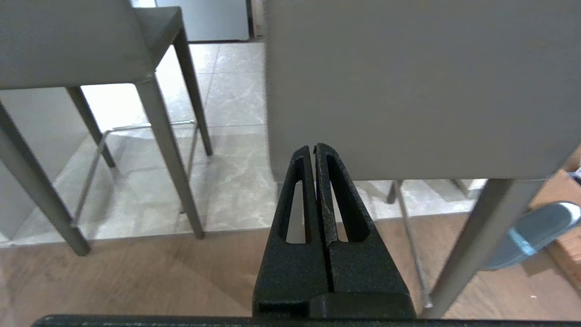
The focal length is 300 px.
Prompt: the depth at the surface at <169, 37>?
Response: Its depth is about 708 millimeters.

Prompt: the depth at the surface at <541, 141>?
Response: Its depth is about 327 millimeters.

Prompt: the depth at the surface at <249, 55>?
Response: Its depth is about 1929 millimeters.

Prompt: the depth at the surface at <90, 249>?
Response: Its depth is about 865 millimeters.

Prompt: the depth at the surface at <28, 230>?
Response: Its depth is about 914 millimeters.

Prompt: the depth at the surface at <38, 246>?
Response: Its depth is about 870 millimeters.

